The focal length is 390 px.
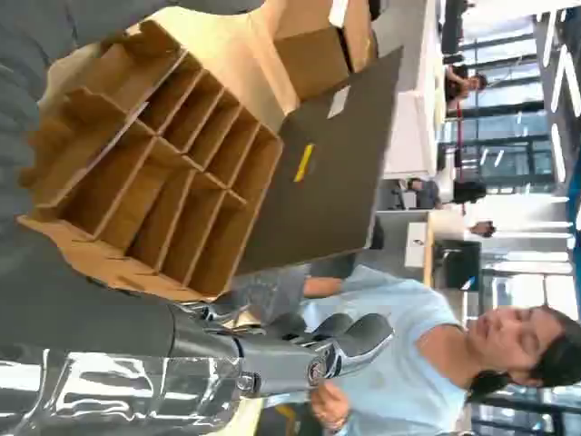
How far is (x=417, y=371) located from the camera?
91.3 centimetres

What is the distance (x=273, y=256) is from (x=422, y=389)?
0.642 metres

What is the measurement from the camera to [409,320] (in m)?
0.973

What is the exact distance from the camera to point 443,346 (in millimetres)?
910

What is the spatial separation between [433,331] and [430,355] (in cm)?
5.8

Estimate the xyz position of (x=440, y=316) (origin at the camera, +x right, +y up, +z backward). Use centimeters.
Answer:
(37.5, -24.6, -96.8)

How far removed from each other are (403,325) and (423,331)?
50mm

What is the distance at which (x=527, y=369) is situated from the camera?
775mm

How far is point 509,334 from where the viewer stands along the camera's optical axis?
0.803m

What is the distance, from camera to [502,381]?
0.854 m

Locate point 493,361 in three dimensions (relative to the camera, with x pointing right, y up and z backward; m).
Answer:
(0.433, -0.305, -0.822)

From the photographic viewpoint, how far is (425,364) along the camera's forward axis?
0.913 m

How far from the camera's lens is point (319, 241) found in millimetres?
433

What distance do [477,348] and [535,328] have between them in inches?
4.98

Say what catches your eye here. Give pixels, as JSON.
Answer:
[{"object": "box", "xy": [157, 182]}]

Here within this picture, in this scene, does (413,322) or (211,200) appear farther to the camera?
(413,322)
